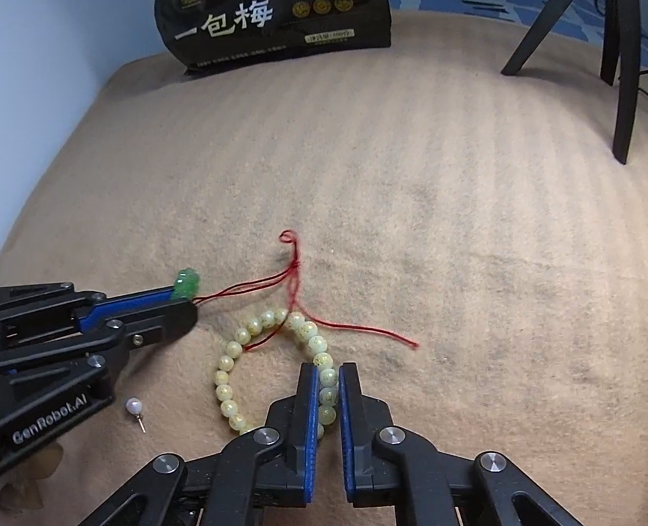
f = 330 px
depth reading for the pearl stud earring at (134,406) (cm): 13.7
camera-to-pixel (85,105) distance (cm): 38.5
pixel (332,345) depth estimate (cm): 13.7
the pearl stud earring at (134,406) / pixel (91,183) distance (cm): 24.9
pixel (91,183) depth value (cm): 26.7
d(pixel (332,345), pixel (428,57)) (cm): 25.8
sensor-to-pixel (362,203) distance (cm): 17.0
